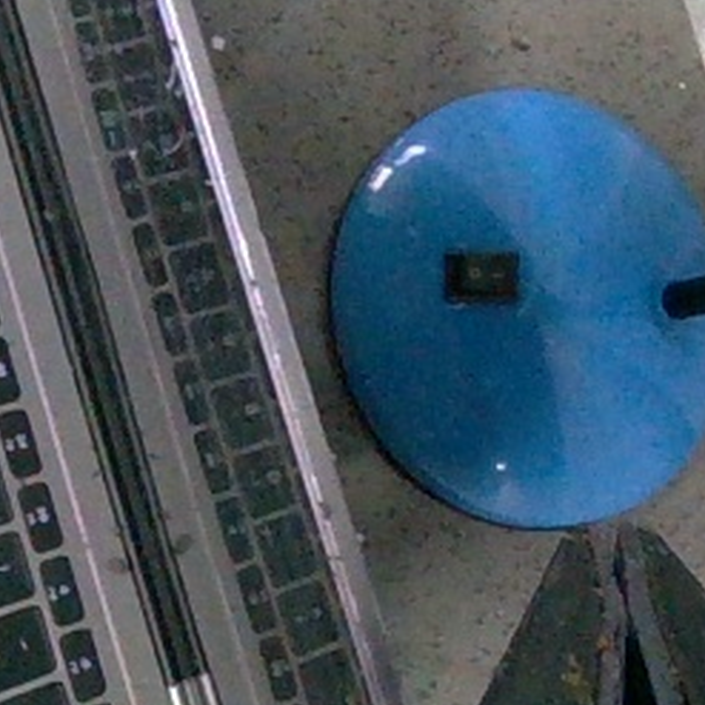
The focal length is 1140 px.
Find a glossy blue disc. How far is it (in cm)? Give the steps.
Location: (546, 409)
Edge pixels: (504, 91), (551, 525)
Size in pixels = √((551 - 504)² + (525 - 91)²) = 437 px
Actual size ≈ 13.7 cm
Distance = focal length × actual size / size in pixels = 1140 × 13.7 / 437 = 35.7 cm
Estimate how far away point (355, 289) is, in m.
0.328
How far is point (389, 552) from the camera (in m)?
0.329
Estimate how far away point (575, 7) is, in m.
0.398
